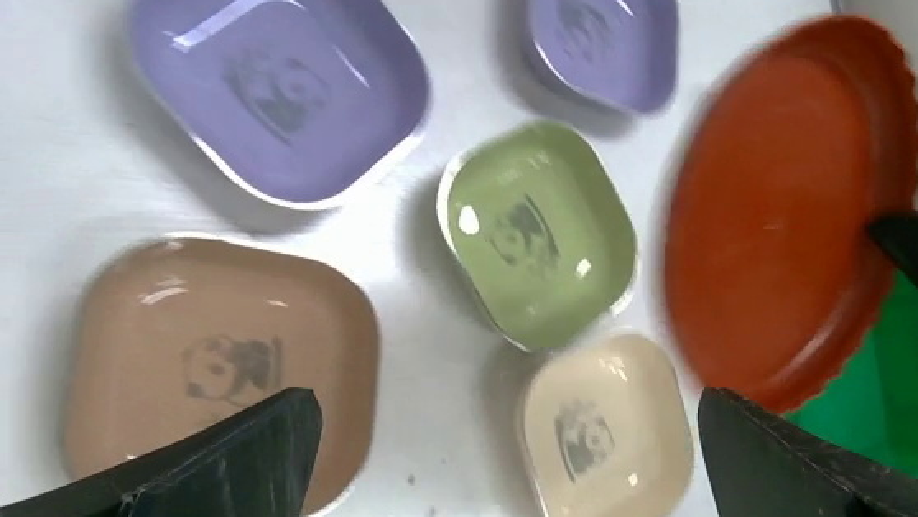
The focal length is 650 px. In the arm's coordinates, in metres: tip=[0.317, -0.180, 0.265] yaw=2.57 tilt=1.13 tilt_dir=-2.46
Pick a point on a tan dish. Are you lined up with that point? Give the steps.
Tan dish: pixel (199, 328)
Where the gripper would land, going straight down: (276, 414)
Offset right in the picture ≈ -0.041 m
Offset up in the picture ≈ 0.045 m
Picture right, in the arm's axes = (cos(yaw), sin(yaw)) = (cos(2.57), sin(2.57)) = (-0.841, 0.541)
Picture up, in the arm's axes = (-sin(yaw), cos(yaw)) = (-0.541, -0.841)
Move = offset right × picture right + offset up × picture up = -0.041 × (-0.841, 0.541) + 0.045 × (-0.541, -0.841) = (0.010, -0.060) m
New position = tip + move = (0.317, -0.180) + (0.010, -0.060) = (0.327, -0.240) m
Length of the move = √(0.010² + (-0.060)²) = 0.061 m
Lined up (within 0.02 m)? 0.061 ≥ 0.02, so no
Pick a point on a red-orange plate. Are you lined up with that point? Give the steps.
Red-orange plate: pixel (806, 149)
Where the gripper would land, going straight down: (276, 414)
Offset right in the picture ≈ 0.181 m
Offset up in the picture ≈ 0.116 m
Picture right, in the arm's axes = (cos(yaw), sin(yaw)) = (cos(2.57), sin(2.57)) = (-0.841, 0.541)
Picture up, in the arm's axes = (-sin(yaw), cos(yaw)) = (-0.541, -0.841)
Move = offset right × picture right + offset up × picture up = 0.181 × (-0.841, 0.541) + 0.116 × (-0.541, -0.841) = (-0.215, 0.000) m
New position = tip + move = (0.317, -0.180) + (-0.215, 0.000) = (0.102, -0.180) m
Length of the move = √((-0.215)² + 0.000²) = 0.215 m
Lined up (within 0.02 m)? 0.215 ≥ 0.02, so no
